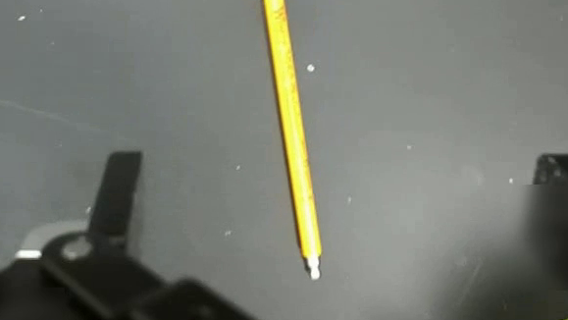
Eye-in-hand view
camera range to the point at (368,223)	32.4 cm
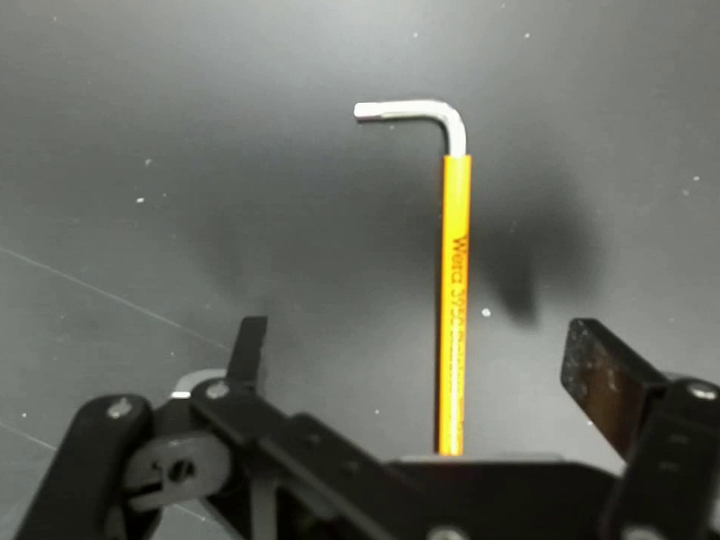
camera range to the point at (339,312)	18.9 cm
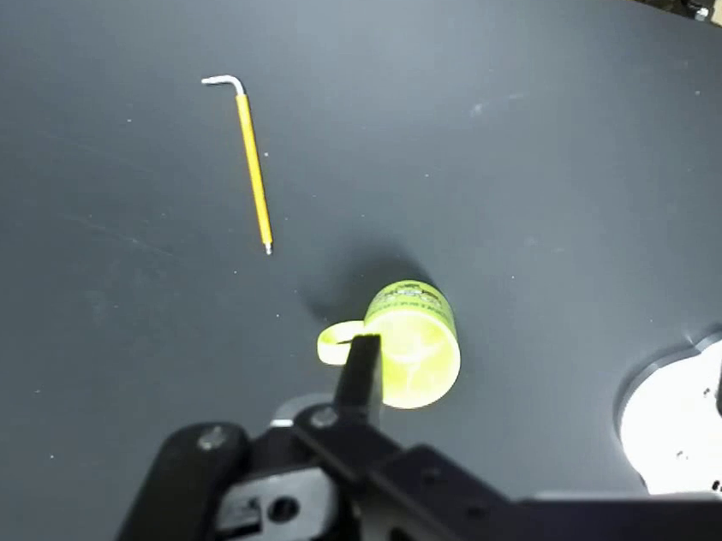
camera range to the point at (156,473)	10.2 cm
